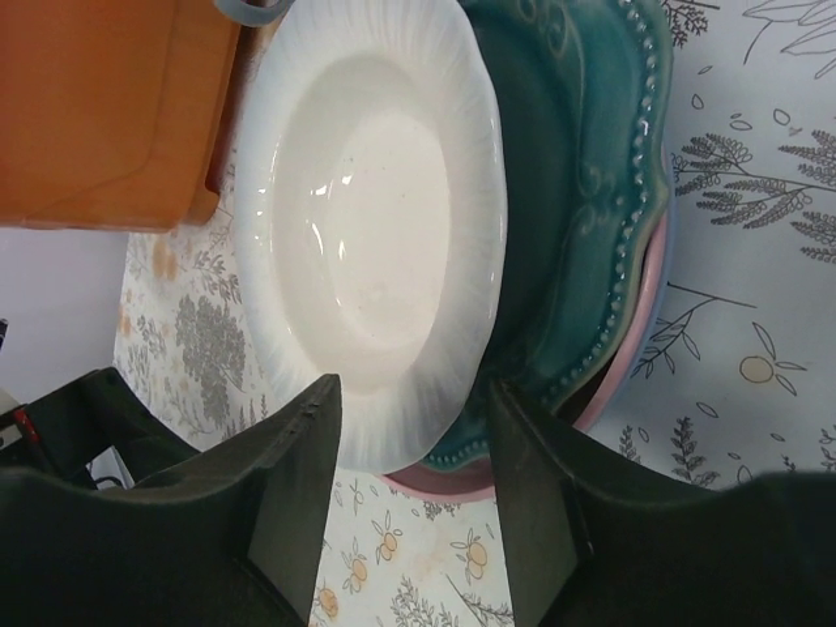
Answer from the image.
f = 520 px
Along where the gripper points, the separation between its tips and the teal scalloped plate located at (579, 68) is 6 cm.
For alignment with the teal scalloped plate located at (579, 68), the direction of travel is right.
